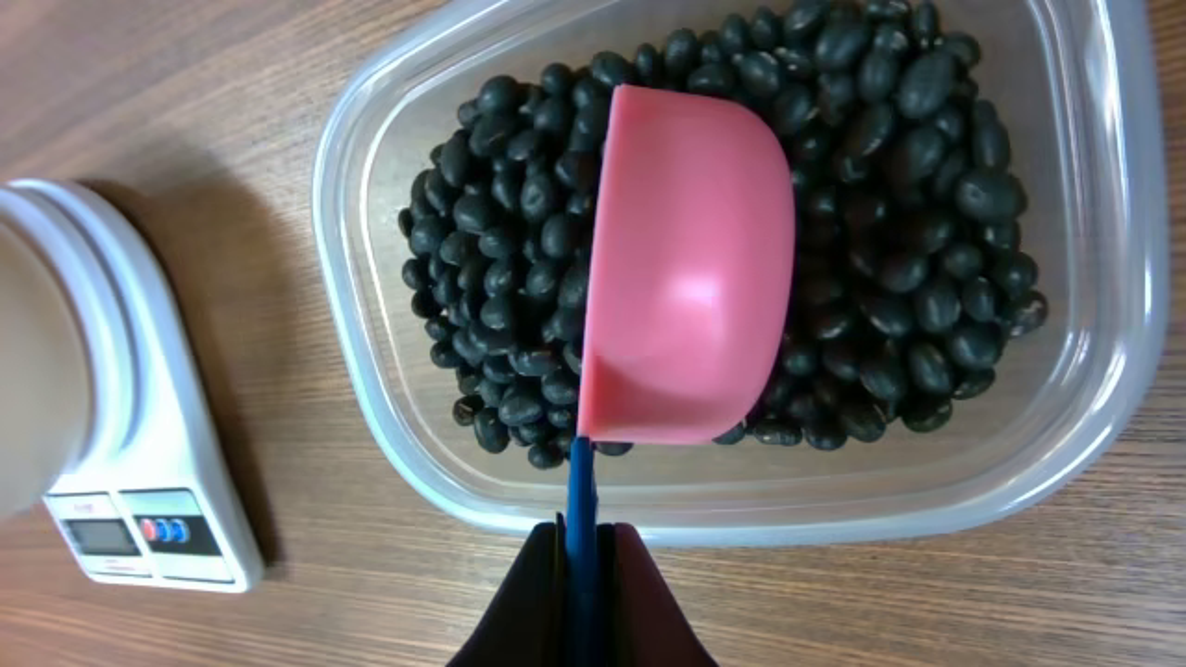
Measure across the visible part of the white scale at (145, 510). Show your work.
True size ≈ 21.5 cm
Edges: (35, 181), (172, 586)
Apparent size = √((172 - 35)² + (586 - 181)²) = 428 px
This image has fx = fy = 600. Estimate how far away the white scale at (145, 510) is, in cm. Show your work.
Depth = focal length × true size / apparent size = 600 × 21.5 / 428 = 30.1 cm
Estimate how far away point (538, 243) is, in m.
0.14
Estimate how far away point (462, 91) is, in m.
0.14
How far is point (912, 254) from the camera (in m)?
0.12
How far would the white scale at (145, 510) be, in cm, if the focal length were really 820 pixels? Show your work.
Depth = focal length × true size / apparent size = 820 × 21.5 / 428 = 41.2 cm
